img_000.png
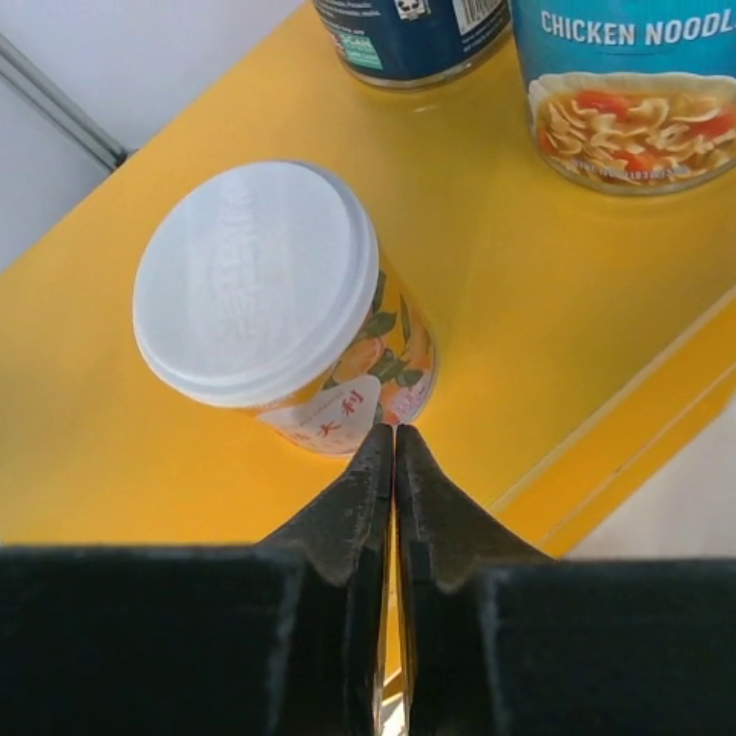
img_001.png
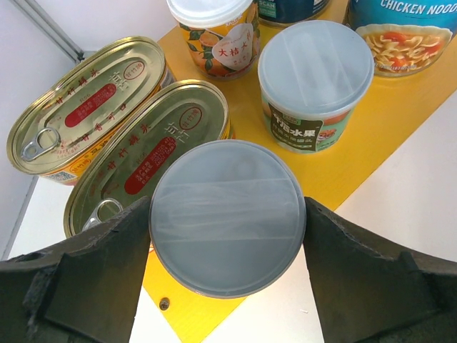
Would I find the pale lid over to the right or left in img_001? right
